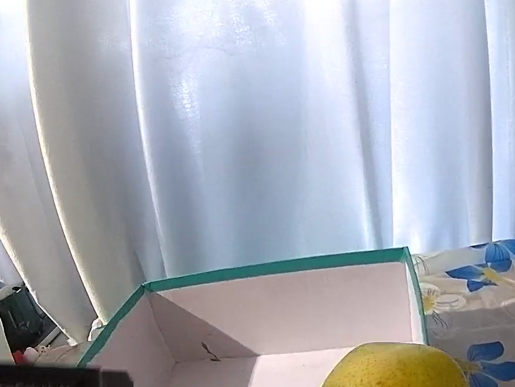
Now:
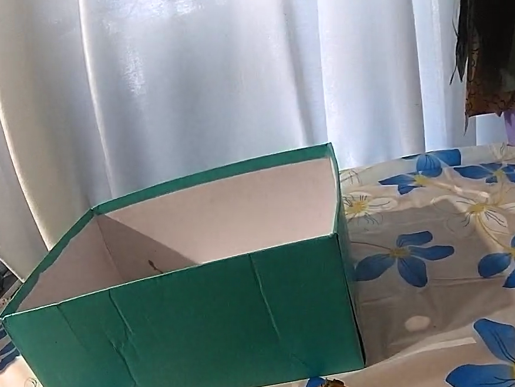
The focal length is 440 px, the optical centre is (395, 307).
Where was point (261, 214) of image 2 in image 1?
[326, 312]
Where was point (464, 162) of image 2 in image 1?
out of view
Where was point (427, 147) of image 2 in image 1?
[495, 230]
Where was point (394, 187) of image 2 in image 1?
[463, 282]
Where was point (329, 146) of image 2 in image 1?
[405, 250]
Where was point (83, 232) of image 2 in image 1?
[134, 310]
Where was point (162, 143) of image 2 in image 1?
[219, 207]
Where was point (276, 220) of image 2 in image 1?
[343, 319]
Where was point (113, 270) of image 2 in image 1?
[165, 351]
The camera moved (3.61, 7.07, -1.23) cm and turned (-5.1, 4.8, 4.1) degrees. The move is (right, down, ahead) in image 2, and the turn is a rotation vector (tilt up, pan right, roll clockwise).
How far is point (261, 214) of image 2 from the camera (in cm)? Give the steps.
Match in image 1: (326, 312)
Lens distortion: too large to triangulate
Depth ≈ 44.5 cm
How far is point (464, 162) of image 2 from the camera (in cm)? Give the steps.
Match in image 1: out of view, so can't triangulate
Depth ≈ 60.8 cm
